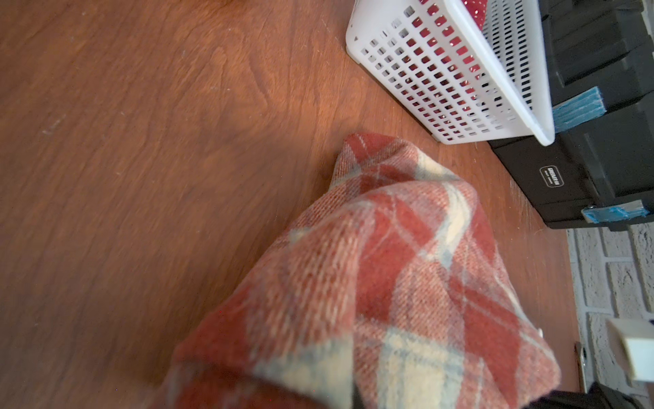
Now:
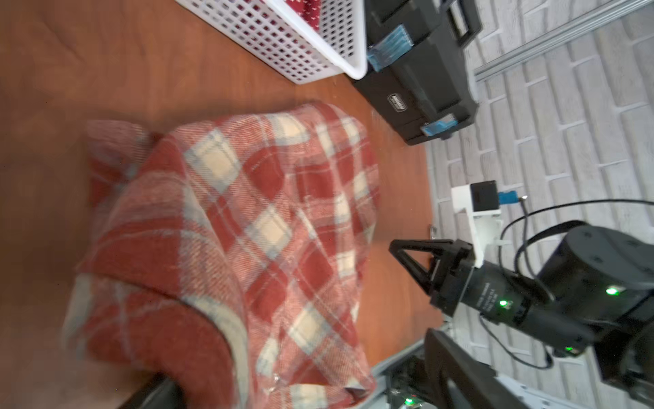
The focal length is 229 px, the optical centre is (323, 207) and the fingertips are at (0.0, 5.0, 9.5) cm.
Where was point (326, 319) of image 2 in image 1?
out of view
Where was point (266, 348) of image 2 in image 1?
out of view
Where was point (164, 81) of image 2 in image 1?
[328, 128]
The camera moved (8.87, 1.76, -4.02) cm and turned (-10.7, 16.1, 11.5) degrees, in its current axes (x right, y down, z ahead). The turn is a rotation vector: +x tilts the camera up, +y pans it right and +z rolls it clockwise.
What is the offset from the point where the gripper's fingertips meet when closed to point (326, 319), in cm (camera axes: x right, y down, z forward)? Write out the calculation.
In image 1: out of view, so can't triangulate
Depth by eye ≈ 28.8 cm
Right of the camera ≈ 0.4 cm
Down from the camera ≈ 13.2 cm
From the fingertips = (right, down, depth) - fingertips = (0.4, 13.2, 28.8) - (0.0, 5.0, 9.5) = (0.4, 8.2, 19.3) cm
If I closed now, would that point be between the fingertips? no
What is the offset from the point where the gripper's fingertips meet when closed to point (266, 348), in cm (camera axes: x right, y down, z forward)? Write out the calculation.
In image 1: out of view, so can't triangulate
Depth by eye ≈ 24.4 cm
Right of the camera ≈ -6.1 cm
Down from the camera ≈ 14.1 cm
From the fingertips = (right, down, depth) - fingertips = (-6.1, 14.1, 24.4) - (0.0, 5.0, 9.5) = (-6.1, 9.1, 14.9) cm
If I closed now, would that point be between the fingertips? no
